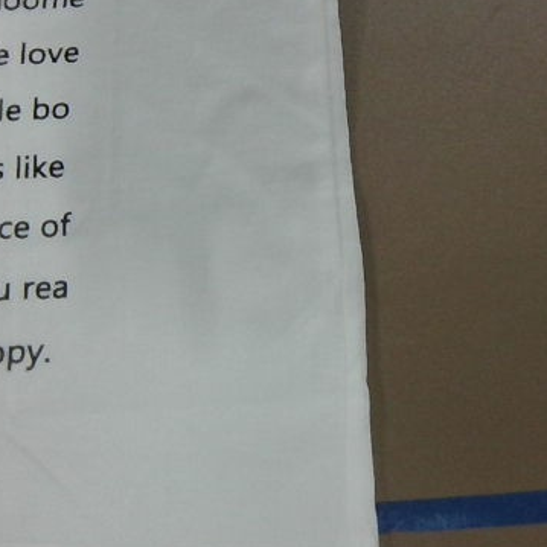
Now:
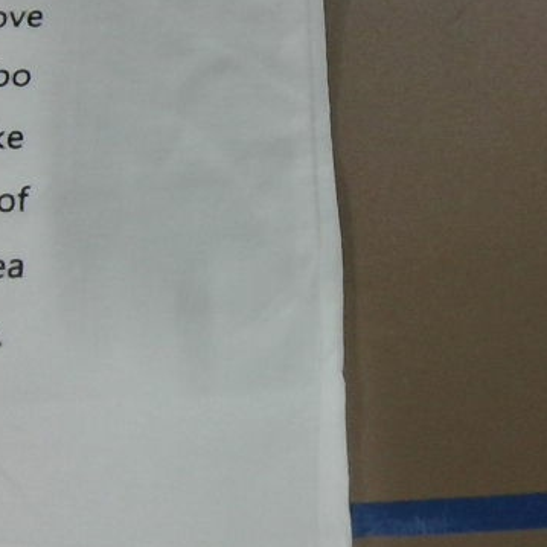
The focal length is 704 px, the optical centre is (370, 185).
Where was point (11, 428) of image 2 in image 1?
[61, 438]
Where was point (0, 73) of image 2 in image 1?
[41, 107]
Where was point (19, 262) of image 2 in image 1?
[63, 284]
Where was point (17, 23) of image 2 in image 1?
[55, 59]
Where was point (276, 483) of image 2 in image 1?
[307, 485]
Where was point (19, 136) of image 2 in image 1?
[59, 165]
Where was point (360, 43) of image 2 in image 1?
[375, 71]
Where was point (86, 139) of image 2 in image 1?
[122, 167]
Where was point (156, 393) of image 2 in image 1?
[194, 403]
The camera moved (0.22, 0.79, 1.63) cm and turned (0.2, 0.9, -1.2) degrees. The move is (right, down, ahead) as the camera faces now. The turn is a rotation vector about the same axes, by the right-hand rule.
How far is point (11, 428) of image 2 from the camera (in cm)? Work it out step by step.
In image 1: (61, 438)
Lens distortion: small
Without the rotation = (61, 438) rotated by (-0.2, -0.9, 1.2) degrees = (42, 436)
Shift in x = 42 − 11 = 31 px
Pixels from centre = 42 − 370 = -328 px
Depth = (focal length × move right − pixels from centre × move ahead) ÷ shift = (704 × 0.22 − (-328) × 1.63) ÷ 31 = (154.88 − (-534.64)) ÷ 31 = 689.52 ÷ 31 = 22.2 cm
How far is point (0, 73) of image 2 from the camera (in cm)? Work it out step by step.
In image 1: (41, 107)
Lens distortion: small
Without the rotation = (41, 107) rotated by (-0.2, -0.9, 1.2) degrees = (29, 102)
Shift in x = 29 − 0 = 29 px
Pixels from centre = 29 − 370 = -341 px
Depth = (focal length × move right − pixels from centre × move ahead) ÷ shift = (704 × 0.22 − (-341) × 1.63) ÷ 29 = (154.88 − (-555.83)) ÷ 29 = 710.71 ÷ 29 = 24.5 cm
